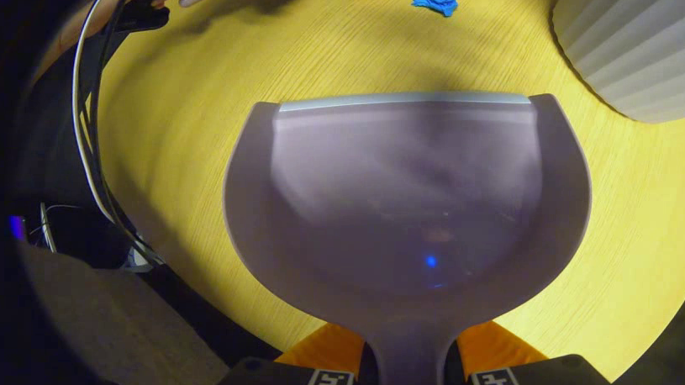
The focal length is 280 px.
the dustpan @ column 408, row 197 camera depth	17 cm
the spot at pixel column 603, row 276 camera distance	15 cm
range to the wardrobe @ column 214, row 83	wardrobe not visible
